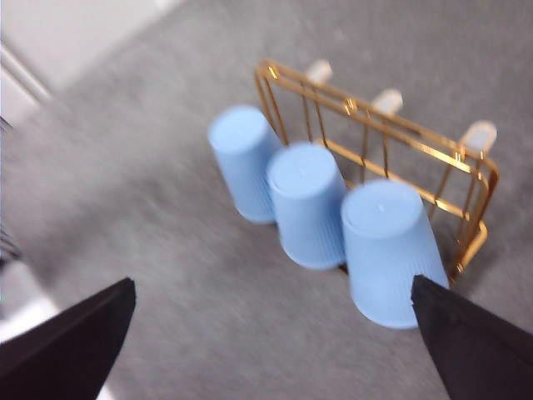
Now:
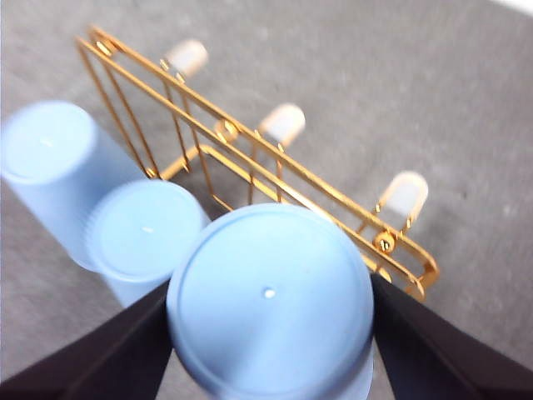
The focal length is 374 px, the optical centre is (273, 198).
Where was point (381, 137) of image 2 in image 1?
[474, 122]
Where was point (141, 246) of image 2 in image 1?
[300, 178]
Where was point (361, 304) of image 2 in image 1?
moved
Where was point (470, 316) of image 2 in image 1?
out of view
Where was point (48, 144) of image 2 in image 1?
[239, 129]
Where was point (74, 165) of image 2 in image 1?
[255, 139]
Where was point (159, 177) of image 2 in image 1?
hidden
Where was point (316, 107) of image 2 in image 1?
[413, 104]
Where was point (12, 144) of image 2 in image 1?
[219, 131]
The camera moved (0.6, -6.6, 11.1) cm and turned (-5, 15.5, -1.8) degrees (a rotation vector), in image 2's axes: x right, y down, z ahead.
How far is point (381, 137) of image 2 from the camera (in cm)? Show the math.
Same point in image 1: (474, 122)
Lens distortion: small
Corrected for the turn = (474, 122) rotated by (5, -15.5, 1.8) degrees = (363, 101)
Shift in y = 101 - 137 = -36 px
Pixels from centre = 101 - 198 = -97 px
Depth = (focal length * move down - pixels from centre * move ahead) / shift = (374 * (-6.6) - (-97) * 11.1) / (-36) = (-2468.4 - (-1076.7)) / (-36) = -1391.7 / (-36) = 38.7 cm
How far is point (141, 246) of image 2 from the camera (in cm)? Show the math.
Same point in image 1: (300, 178)
Lens distortion: small
Corrected for the turn = (300, 178) rotated by (5, -15.5, 1.8) degrees = (199, 143)
Shift in y = 143 - 246 = -103 px
Pixels from centre = 143 - 198 = -55 px
Depth = (focal length * move down - pixels from centre * move ahead) / shift = (374 * (-6.6) - (-55) * 11.1) / (-103) = (-2468.4 - (-610.5)) / (-103) = -1857.9 / (-103) = 18.0 cm
